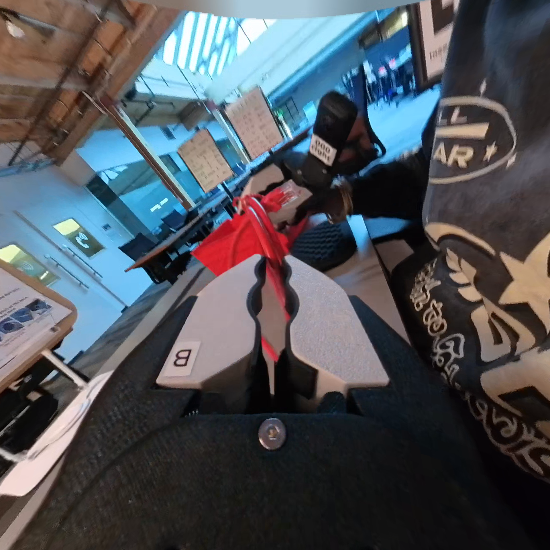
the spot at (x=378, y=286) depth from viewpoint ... 29.0 centimetres
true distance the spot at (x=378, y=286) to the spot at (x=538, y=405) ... 17.9 centimetres
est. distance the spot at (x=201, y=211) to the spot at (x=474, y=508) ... 353.8 centimetres
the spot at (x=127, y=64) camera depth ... 361.2 centimetres
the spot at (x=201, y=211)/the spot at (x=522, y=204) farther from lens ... the spot at (x=201, y=211)
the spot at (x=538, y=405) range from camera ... 11.9 centimetres
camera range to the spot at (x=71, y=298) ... 410.6 centimetres
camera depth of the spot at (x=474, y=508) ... 4.0 centimetres
